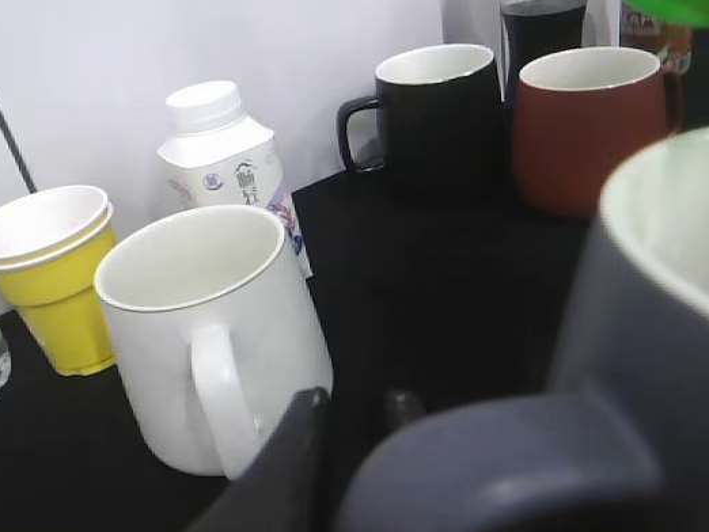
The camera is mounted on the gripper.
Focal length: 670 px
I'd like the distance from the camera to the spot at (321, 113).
That's 49.7 centimeters.

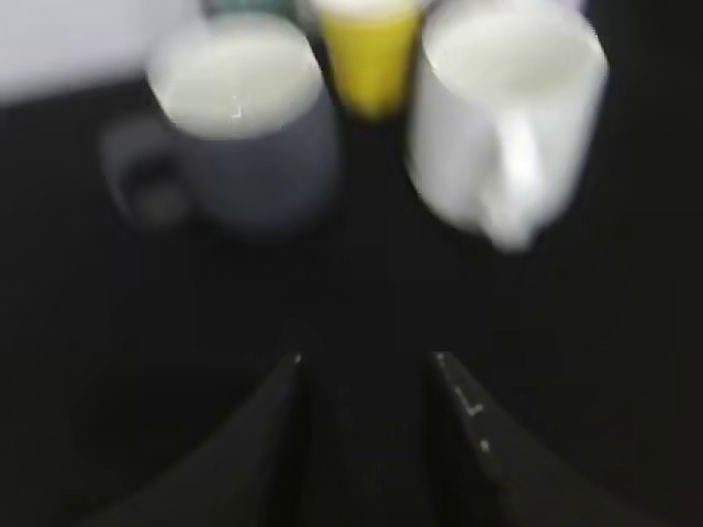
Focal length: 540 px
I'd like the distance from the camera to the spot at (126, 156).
That's 26.5 centimeters.

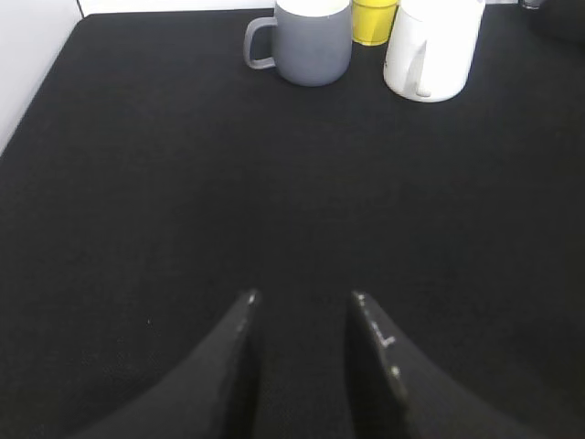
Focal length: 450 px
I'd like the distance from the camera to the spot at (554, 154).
That's 41.3 centimeters.

